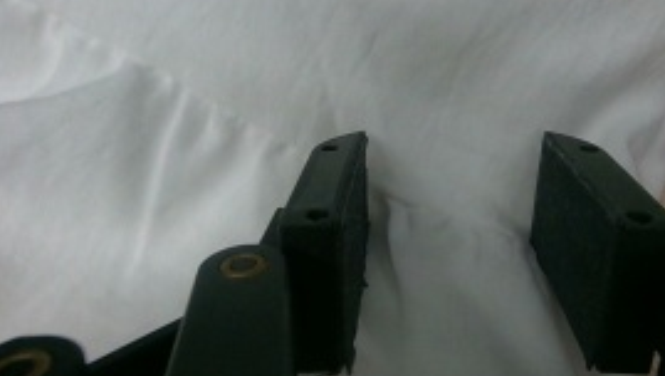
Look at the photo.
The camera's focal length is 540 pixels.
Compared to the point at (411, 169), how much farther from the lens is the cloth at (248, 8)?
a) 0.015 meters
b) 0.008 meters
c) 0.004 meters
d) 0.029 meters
d)
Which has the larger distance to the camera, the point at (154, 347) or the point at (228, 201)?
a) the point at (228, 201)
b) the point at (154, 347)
a)
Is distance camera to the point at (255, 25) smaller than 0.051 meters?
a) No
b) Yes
a)
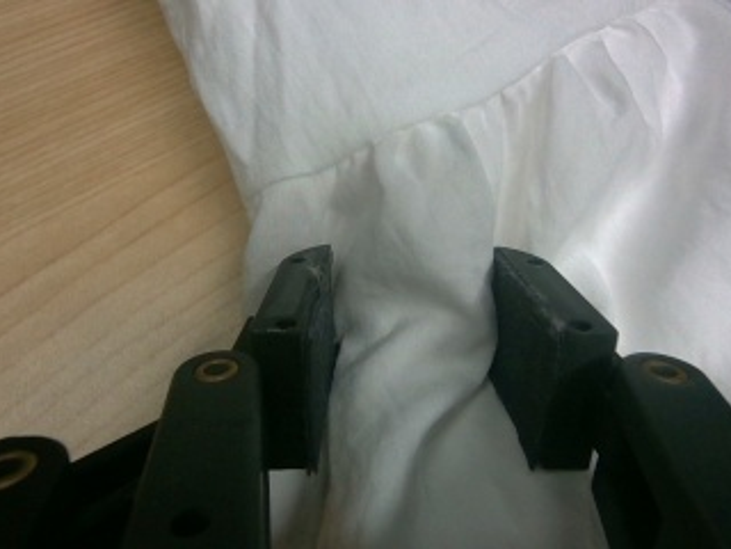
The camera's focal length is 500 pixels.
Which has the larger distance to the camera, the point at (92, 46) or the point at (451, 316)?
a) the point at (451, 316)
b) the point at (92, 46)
b)
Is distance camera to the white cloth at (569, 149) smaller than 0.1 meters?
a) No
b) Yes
a)
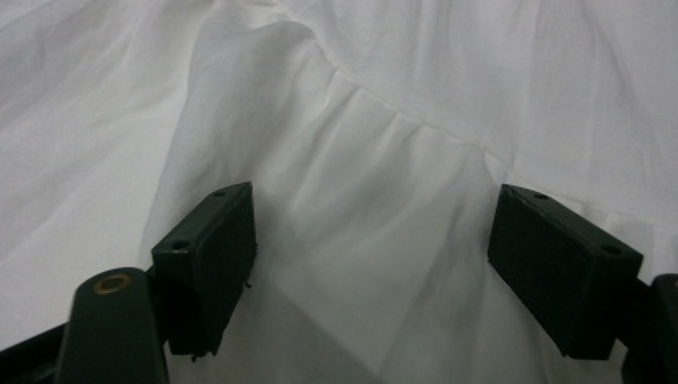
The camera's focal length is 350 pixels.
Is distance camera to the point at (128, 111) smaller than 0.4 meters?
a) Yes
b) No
a)
